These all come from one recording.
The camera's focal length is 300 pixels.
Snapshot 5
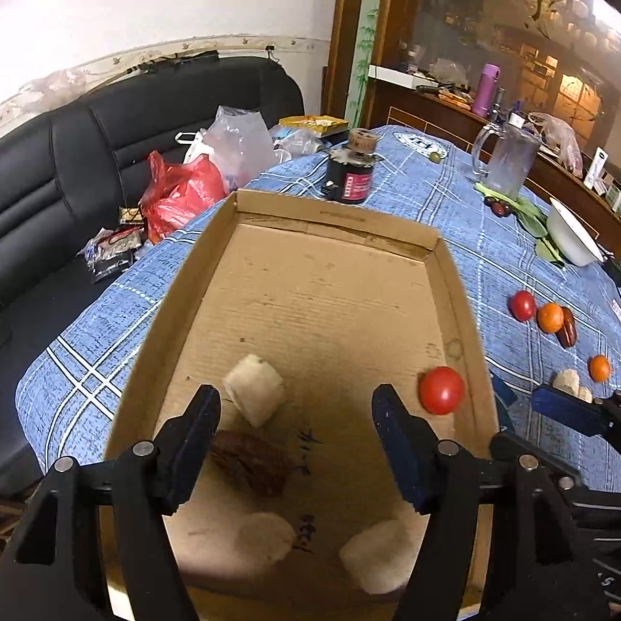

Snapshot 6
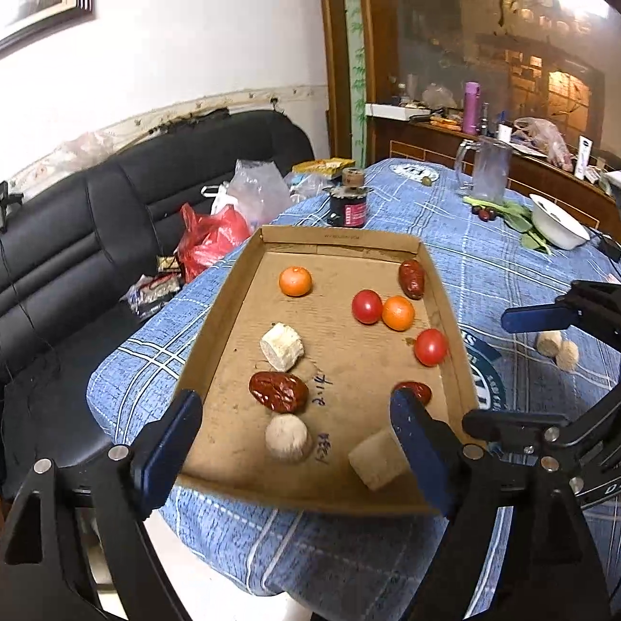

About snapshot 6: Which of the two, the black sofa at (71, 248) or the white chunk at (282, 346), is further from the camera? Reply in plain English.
Ranking the black sofa at (71, 248) and the white chunk at (282, 346) by depth, the farther comes out as the black sofa.

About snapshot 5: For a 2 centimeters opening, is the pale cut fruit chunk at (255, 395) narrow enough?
no

